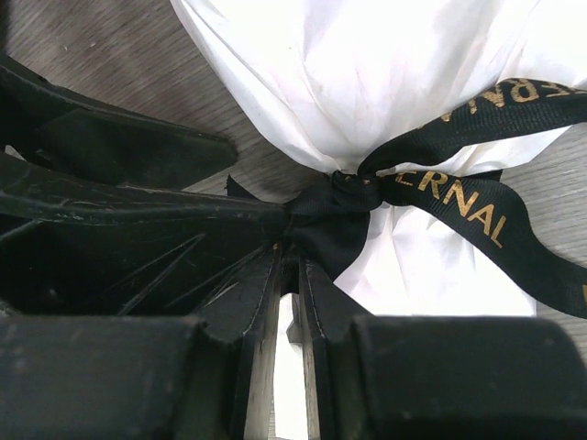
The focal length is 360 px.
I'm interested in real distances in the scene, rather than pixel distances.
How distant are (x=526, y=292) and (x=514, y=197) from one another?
1.36 inches

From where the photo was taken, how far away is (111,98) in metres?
0.21

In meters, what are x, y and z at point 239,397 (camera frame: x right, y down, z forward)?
(-0.009, 0.031, 0.061)

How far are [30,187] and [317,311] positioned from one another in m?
0.07

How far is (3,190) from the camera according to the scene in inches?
2.87

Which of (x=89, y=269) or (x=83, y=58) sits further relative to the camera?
(x=83, y=58)

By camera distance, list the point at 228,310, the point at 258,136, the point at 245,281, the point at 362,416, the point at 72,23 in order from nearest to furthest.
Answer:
the point at 362,416, the point at 228,310, the point at 245,281, the point at 258,136, the point at 72,23

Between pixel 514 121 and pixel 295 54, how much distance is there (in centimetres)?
8.0

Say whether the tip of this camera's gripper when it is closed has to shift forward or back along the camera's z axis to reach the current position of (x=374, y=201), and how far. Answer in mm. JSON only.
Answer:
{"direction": "back", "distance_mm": 25}

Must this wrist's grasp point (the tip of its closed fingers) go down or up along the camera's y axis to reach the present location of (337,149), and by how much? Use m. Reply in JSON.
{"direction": "up", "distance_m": 0.044}

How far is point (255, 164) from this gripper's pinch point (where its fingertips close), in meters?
0.06

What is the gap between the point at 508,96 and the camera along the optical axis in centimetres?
11.2

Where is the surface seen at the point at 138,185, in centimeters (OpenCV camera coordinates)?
(-7.2, -1.6, 16.4)

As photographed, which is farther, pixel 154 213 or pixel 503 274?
pixel 503 274

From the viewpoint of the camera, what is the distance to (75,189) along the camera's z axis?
8.7cm

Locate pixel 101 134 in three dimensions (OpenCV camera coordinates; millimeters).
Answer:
(-78, -35, 144)

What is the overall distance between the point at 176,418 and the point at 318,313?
5.3 centimetres

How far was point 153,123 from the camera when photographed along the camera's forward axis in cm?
15.3

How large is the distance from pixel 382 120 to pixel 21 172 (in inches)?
4.50

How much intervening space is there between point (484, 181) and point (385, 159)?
33 mm

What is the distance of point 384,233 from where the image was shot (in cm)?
14.1

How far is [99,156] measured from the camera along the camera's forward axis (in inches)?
5.86

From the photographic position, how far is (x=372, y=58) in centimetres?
13.5

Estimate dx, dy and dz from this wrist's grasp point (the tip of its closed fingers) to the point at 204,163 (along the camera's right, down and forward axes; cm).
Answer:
(-4.1, -4.5, 2.5)

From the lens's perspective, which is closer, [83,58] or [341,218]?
[341,218]

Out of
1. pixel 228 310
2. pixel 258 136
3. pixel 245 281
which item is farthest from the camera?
pixel 258 136

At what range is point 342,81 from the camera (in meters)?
0.14
